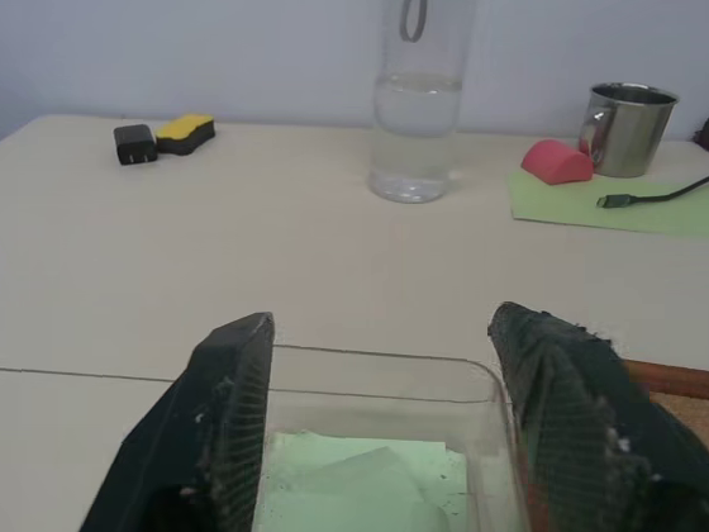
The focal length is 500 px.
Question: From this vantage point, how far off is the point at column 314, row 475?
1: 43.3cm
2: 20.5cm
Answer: 2: 20.5cm

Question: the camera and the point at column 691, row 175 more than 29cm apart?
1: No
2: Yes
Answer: 2: Yes

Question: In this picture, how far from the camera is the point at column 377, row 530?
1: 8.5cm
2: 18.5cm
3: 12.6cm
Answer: 2: 18.5cm

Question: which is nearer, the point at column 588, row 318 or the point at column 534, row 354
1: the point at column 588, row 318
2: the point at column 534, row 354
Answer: 2: the point at column 534, row 354

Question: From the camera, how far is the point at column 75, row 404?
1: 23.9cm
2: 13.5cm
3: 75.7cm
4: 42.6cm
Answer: 1: 23.9cm

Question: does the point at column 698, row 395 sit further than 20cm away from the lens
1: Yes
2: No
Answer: 1: Yes

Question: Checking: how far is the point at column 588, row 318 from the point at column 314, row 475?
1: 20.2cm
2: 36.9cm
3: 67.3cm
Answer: 1: 20.2cm

